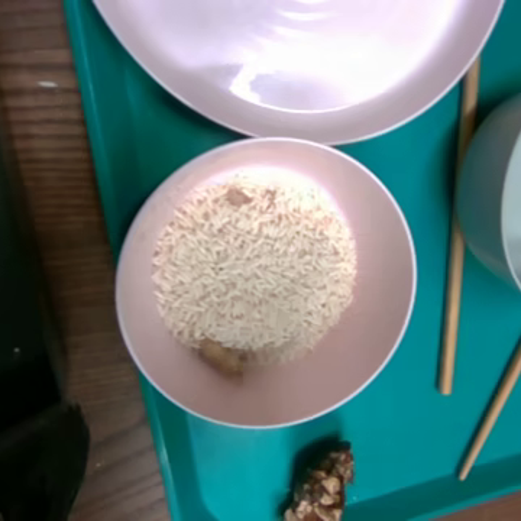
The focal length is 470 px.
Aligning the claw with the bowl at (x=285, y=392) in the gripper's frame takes 1.2 cm left and 7.4 cm down.
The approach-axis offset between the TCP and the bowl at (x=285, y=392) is 9.4 cm.
